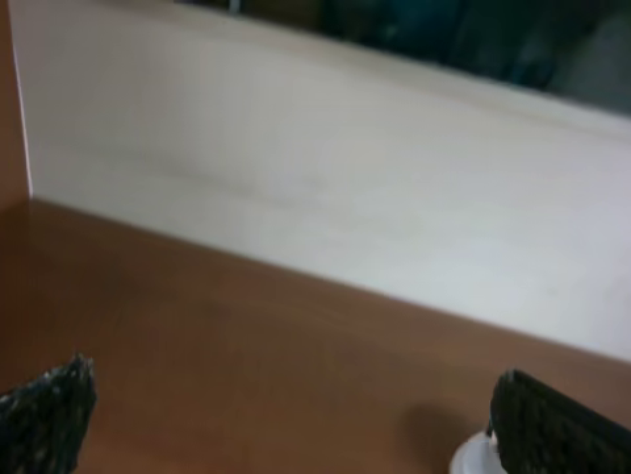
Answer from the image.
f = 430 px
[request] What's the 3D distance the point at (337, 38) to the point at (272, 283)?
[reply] 42.2 centimeters
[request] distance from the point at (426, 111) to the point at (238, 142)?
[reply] 30.1 centimeters
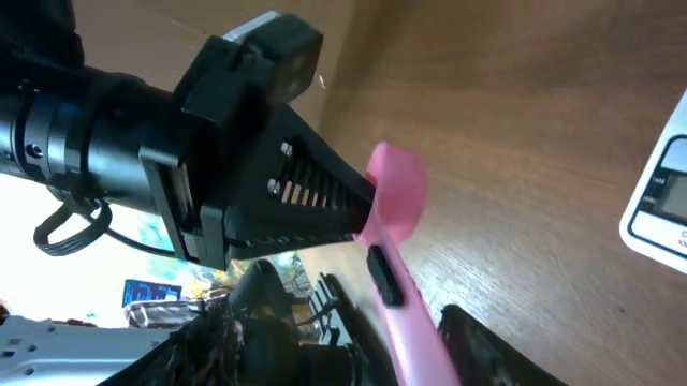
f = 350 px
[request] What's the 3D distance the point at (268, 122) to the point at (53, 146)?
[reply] 8.2 centimeters
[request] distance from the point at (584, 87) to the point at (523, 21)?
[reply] 10.8 centimeters
